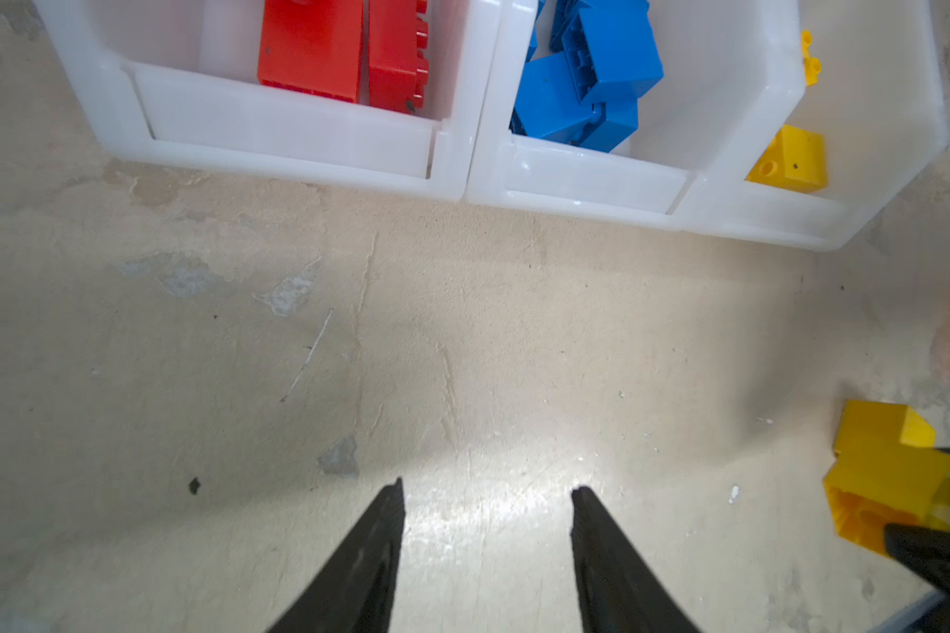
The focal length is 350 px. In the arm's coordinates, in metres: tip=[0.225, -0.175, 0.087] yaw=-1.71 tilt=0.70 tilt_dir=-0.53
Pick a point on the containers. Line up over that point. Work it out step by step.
Containers: pixel (296, 137)
Going straight down, the gripper lands at: (435, 451)
Gap right in the image ~ -0.059 m
Gap up in the image ~ 0.110 m
Image right, in the arm's axes = (cos(yaw), sin(yaw)) = (cos(-1.71), sin(-1.71)) = (-0.139, -0.990)
Image up, in the arm's axes = (-sin(yaw), cos(yaw)) = (0.990, -0.139)
Move = gap right * image right + gap up * image up = -0.059 * (-0.139, -0.990) + 0.110 * (0.990, -0.139) = (0.117, 0.043) m
Goal = tip + move = (0.225, -0.175) + (0.117, 0.043) = (0.342, -0.132) m
Length of the move = sqrt(0.117**2 + 0.043**2) = 0.125 m
Lined up before moving (within 0.02 m)? 0.125 >= 0.02, so no
